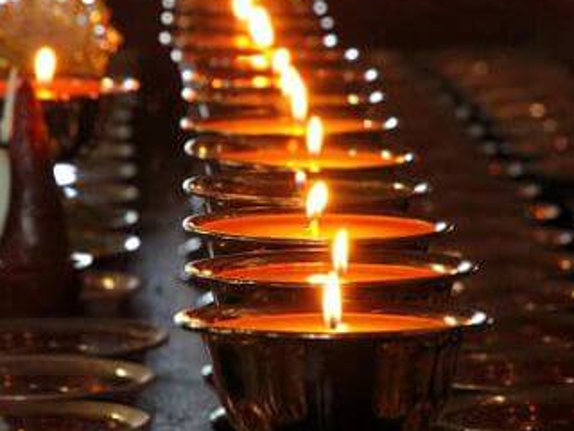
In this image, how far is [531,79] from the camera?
6.74 m

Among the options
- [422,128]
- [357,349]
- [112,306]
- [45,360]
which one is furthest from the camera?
[422,128]

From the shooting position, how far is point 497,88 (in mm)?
6524

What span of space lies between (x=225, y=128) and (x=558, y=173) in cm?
156

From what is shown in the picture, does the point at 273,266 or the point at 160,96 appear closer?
the point at 273,266

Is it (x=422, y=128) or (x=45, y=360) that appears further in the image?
(x=422, y=128)

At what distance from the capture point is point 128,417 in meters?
2.77

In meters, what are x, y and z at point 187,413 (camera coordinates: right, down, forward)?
(-0.09, 0.19, 3.16)

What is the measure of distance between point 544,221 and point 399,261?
6.73 ft

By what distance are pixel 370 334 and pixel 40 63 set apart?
78.9 inches

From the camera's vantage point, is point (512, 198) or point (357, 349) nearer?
point (357, 349)

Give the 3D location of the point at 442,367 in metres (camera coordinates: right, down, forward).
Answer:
(0.11, 0.10, 2.25)

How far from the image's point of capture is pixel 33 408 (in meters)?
2.79

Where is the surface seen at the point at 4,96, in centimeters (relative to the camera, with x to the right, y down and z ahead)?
(-37, -15, 430)

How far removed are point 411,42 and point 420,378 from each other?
6293mm

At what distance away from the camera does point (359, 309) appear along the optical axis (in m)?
2.33

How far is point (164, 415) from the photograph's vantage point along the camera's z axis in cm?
315

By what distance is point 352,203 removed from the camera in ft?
9.02

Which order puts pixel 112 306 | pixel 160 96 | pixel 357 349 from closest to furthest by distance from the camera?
pixel 357 349 → pixel 112 306 → pixel 160 96

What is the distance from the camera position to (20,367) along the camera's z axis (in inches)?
119

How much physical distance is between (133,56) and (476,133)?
229 centimetres

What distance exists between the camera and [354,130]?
10.8 ft

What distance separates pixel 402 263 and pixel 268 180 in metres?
0.45
